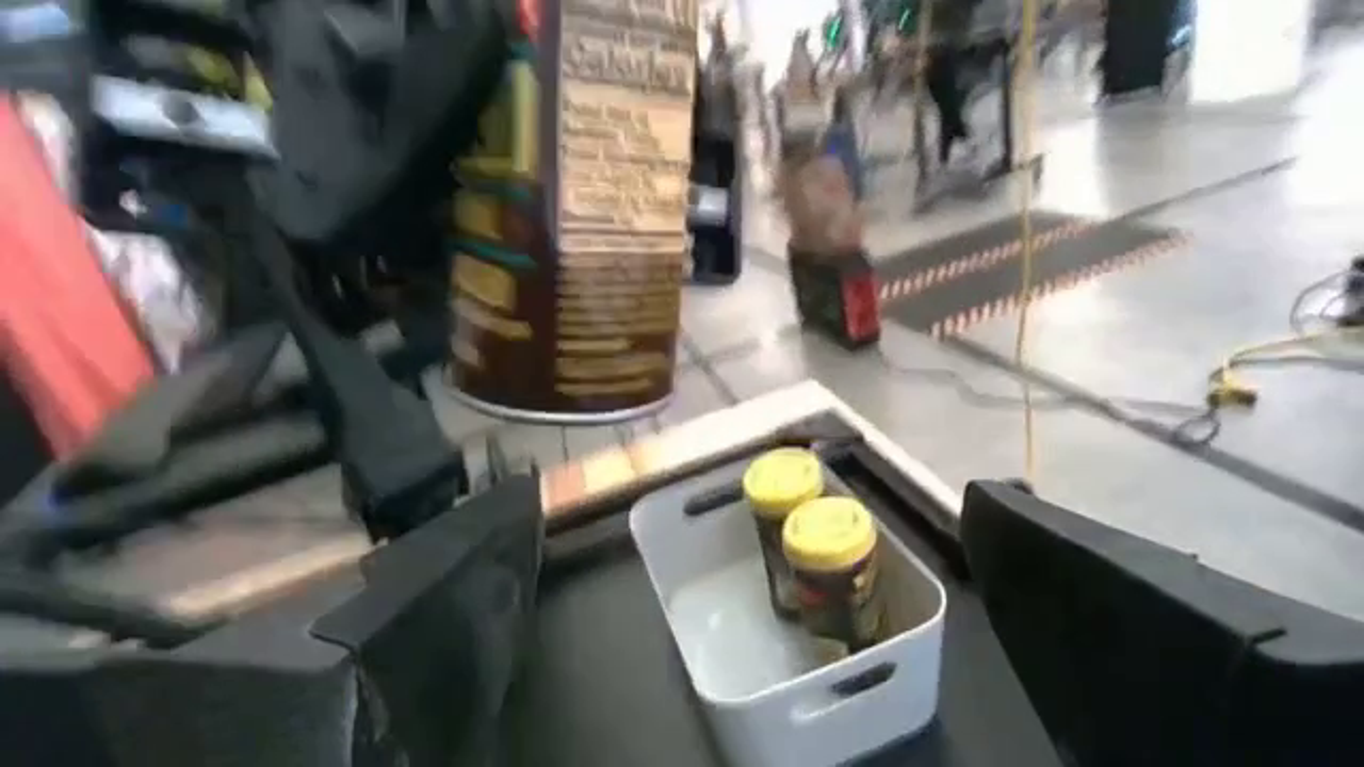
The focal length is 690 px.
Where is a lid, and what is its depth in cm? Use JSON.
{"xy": [832, 529], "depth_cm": 37.4}
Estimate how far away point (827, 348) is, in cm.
262.7
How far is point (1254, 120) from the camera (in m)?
3.97
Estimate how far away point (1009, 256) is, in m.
3.02
